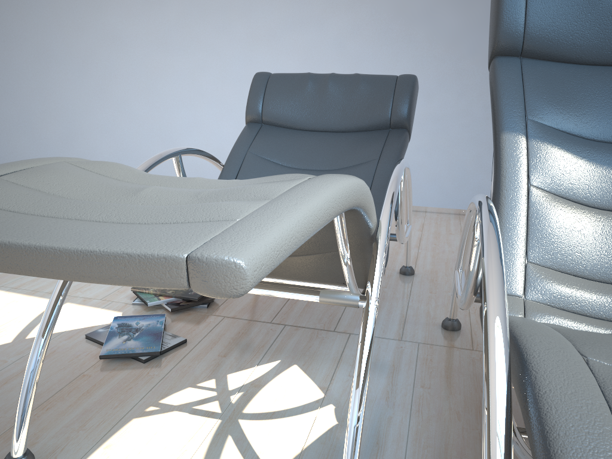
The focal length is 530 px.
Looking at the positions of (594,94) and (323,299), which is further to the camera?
(594,94)

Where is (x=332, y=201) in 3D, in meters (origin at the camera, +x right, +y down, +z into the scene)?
(0.04, -0.05, 0.84)

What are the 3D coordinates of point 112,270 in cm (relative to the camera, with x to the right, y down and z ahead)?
(-22, 5, 61)

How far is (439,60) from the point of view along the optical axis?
381 cm

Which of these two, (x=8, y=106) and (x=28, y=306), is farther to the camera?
(x=8, y=106)

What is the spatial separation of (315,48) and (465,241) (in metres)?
2.85

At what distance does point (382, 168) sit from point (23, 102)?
4.10 m

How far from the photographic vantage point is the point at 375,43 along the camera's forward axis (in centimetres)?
390

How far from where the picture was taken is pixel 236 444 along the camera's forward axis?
133 cm

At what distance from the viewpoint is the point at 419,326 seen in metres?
2.05

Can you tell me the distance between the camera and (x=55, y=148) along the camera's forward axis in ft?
15.8

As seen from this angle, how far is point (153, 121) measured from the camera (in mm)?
4492

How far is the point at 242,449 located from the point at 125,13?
402 centimetres

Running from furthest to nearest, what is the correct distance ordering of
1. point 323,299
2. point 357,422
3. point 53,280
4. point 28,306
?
point 53,280 → point 28,306 → point 323,299 → point 357,422

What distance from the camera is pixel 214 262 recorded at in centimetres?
56

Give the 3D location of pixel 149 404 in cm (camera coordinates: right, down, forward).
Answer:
(-44, 49, 150)

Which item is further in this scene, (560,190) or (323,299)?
(560,190)

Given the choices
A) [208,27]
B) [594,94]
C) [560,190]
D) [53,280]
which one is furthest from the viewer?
[208,27]

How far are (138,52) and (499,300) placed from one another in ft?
14.1

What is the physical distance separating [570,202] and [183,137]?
363 cm

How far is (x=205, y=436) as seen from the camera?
4.47 ft

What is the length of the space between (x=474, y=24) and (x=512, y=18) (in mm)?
2444

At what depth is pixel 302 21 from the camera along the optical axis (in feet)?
13.1
